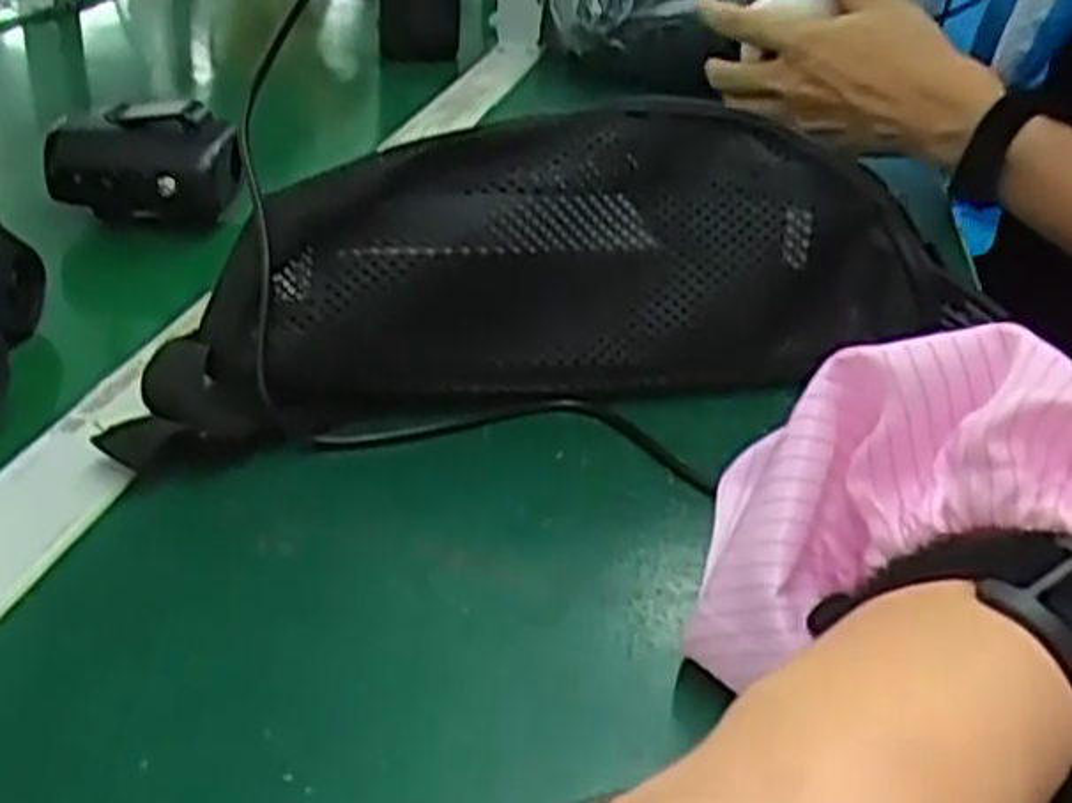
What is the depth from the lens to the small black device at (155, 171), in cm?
55.3
